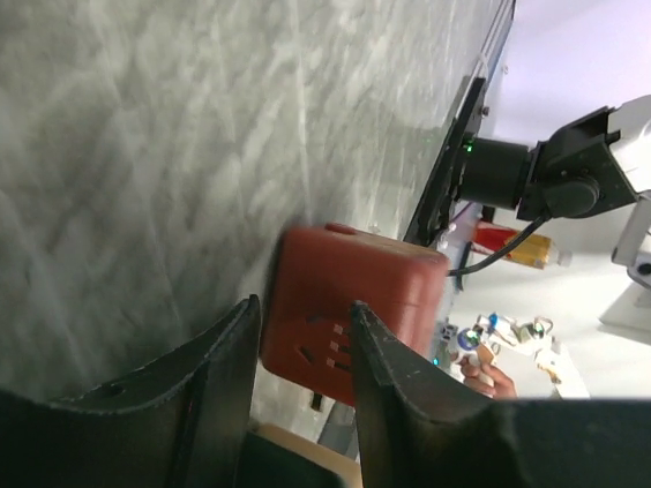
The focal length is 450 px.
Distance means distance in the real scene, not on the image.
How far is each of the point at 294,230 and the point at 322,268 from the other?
19 mm

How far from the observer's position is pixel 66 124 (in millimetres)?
84

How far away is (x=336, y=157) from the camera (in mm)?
201

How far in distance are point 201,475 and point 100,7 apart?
3.51 inches

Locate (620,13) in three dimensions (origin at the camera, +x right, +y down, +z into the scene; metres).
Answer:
(0.355, -0.278, 0.549)

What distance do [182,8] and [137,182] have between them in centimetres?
4.1

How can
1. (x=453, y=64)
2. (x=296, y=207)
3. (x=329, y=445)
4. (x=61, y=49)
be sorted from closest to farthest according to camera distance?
(x=61, y=49), (x=296, y=207), (x=329, y=445), (x=453, y=64)

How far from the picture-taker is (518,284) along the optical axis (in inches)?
46.42

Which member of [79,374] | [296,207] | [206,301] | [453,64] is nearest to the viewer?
[79,374]

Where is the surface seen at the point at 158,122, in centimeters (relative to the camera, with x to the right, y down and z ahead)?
(-3.8, -2.8, 10.4)

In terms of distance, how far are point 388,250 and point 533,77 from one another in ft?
2.043

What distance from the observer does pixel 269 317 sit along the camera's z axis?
17.4 cm

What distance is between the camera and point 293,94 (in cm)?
15.5

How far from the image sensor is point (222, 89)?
12.1 cm

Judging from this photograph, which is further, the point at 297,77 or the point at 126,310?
the point at 297,77

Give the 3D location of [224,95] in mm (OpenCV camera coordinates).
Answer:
(-27, -40, 123)

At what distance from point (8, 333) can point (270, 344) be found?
101 millimetres

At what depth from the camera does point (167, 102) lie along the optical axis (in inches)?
4.13

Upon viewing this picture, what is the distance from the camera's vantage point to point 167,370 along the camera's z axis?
0.085 metres

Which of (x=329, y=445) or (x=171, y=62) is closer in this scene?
(x=171, y=62)

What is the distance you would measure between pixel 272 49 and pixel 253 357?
0.307 ft

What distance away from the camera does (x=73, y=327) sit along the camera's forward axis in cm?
9.6

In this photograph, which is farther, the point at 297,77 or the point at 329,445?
the point at 329,445
